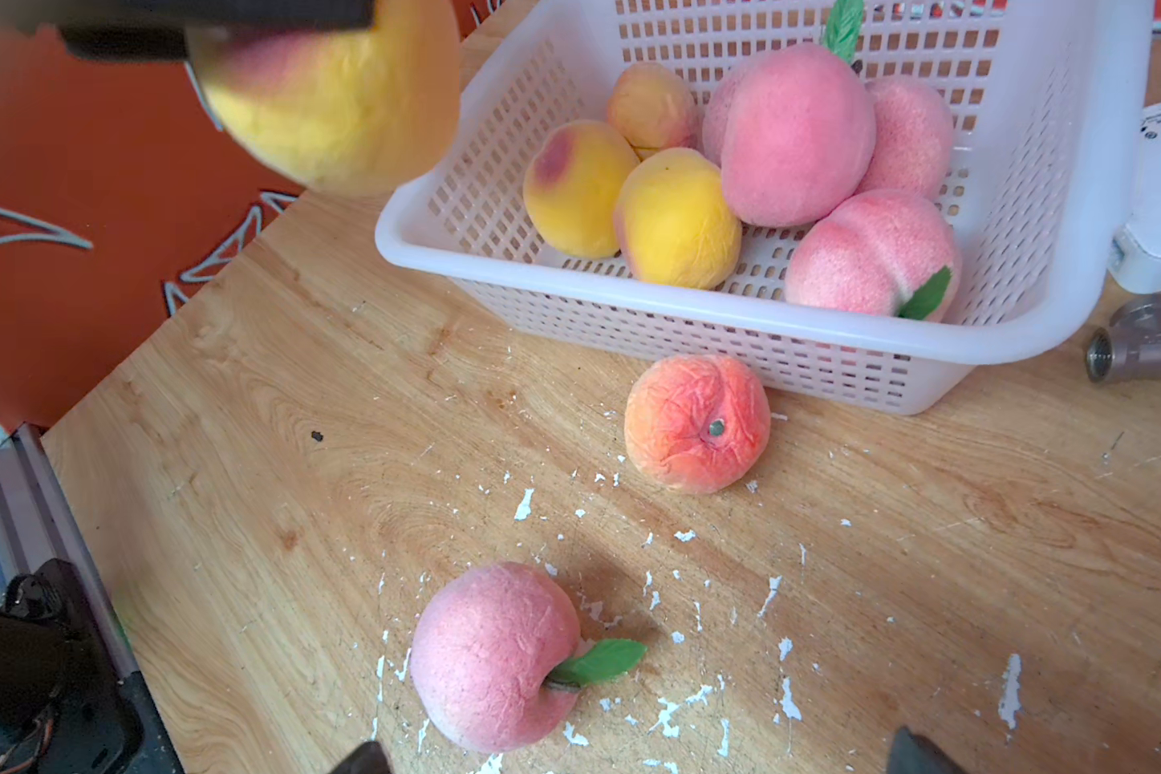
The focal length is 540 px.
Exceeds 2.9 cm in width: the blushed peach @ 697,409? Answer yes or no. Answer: Yes
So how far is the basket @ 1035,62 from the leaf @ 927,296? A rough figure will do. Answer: Looks like 17 cm.
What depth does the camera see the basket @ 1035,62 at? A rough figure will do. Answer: About 29 cm.
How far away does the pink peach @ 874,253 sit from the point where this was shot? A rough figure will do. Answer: I'd estimate 25 cm.
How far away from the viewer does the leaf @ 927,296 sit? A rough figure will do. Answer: Its depth is about 24 cm.
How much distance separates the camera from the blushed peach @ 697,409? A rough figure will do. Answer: It's about 25 cm away.
